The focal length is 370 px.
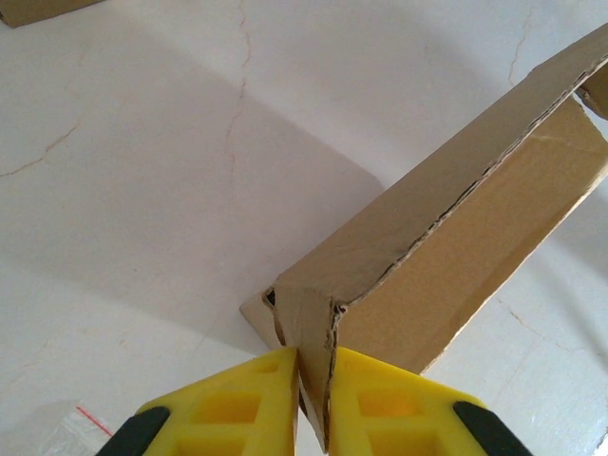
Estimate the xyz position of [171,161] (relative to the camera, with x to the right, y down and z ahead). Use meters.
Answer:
(-0.095, -0.047, 0.265)

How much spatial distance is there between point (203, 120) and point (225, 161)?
0.036 meters

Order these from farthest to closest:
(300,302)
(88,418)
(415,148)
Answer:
(415,148) → (88,418) → (300,302)

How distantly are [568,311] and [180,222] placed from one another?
0.326 m

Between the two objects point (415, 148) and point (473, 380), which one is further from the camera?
point (415, 148)

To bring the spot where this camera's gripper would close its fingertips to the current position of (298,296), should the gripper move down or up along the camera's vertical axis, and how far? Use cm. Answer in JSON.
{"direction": "up", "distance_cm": 1.9}

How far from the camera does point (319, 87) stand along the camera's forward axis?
0.310 m

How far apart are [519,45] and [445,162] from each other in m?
0.366

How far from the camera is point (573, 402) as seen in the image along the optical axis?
297 mm

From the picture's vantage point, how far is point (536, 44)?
38.6cm

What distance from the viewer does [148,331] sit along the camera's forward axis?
23.6cm

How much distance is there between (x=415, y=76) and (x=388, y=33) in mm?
48

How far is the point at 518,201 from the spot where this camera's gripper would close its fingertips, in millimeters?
101

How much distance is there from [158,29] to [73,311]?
215 millimetres

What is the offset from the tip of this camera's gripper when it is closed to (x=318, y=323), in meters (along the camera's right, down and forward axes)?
(0.001, -0.016, -0.018)

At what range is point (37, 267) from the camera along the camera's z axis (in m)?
0.230

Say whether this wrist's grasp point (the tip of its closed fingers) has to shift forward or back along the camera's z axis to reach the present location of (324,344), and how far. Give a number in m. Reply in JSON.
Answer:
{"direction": "back", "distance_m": 0.022}

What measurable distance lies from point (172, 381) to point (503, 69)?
0.399 m

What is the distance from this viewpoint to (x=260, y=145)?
0.285m

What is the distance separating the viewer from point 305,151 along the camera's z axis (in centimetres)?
29.2

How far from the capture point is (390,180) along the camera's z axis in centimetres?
30.5

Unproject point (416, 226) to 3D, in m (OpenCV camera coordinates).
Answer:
(0.024, 0.000, 0.080)

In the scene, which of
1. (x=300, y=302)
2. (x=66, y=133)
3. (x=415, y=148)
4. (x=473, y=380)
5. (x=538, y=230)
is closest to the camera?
(x=300, y=302)

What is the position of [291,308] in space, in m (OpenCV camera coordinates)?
(-0.003, 0.020, 0.091)

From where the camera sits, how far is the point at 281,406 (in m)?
0.065

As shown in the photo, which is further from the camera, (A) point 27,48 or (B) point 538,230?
(A) point 27,48
